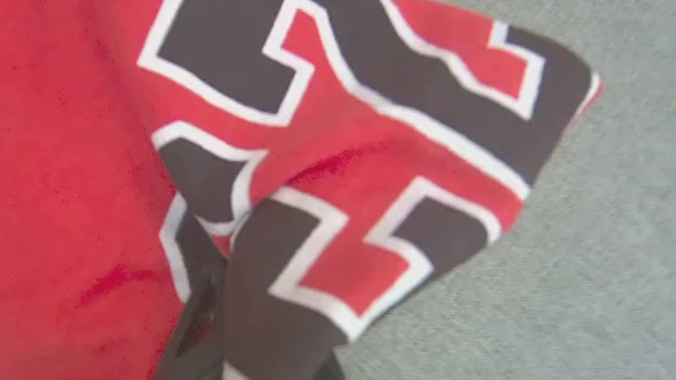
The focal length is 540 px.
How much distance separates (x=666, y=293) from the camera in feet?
0.636

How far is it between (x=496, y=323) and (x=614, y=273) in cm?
4.4

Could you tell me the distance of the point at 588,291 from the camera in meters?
0.187

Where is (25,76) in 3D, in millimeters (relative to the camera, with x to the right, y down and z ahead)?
(-84, -31, 135)

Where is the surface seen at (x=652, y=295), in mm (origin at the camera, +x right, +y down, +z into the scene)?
(100, 35, 192)

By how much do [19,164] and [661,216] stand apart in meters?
0.203

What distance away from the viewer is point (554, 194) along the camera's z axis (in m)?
0.191

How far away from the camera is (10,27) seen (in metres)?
0.135

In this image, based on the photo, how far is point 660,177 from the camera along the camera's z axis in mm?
203

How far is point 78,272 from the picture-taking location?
131 mm

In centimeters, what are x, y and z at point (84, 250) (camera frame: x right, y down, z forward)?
(-6.6, 1.6, 13.1)

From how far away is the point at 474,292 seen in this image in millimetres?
178

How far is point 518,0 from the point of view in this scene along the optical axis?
20.5 cm

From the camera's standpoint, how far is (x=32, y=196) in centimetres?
13.2
